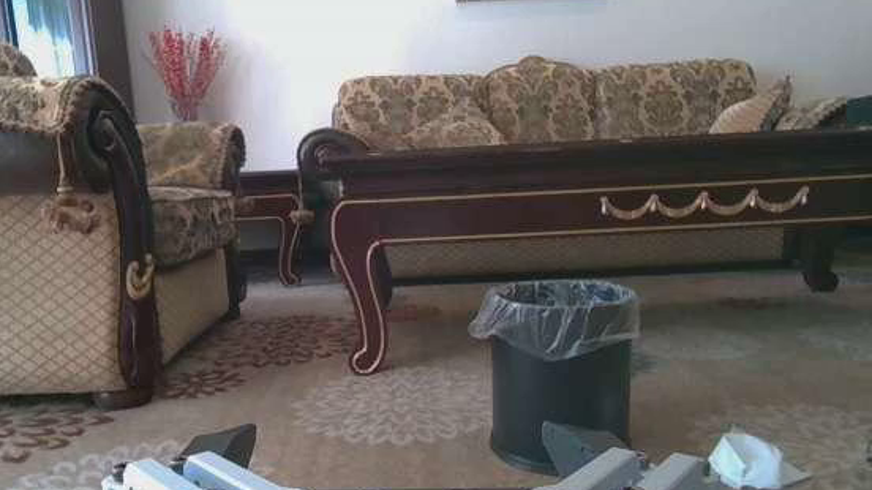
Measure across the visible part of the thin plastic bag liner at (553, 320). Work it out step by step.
Actual size ≈ 24.2 cm
Opposite edges: (473, 320), (638, 320)
Apparent size = 638 - 473 = 165 px
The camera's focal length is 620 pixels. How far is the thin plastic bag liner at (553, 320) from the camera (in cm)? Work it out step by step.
Depth = focal length · actual size / apparent size = 620 · 24.2 / 165 = 90.9 cm
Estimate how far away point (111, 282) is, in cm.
125.1
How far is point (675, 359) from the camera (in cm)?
144.6
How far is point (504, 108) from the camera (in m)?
3.056
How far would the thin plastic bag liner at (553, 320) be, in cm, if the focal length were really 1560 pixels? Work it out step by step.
Depth = focal length · actual size / apparent size = 1560 · 24.2 / 165 = 228.8 cm
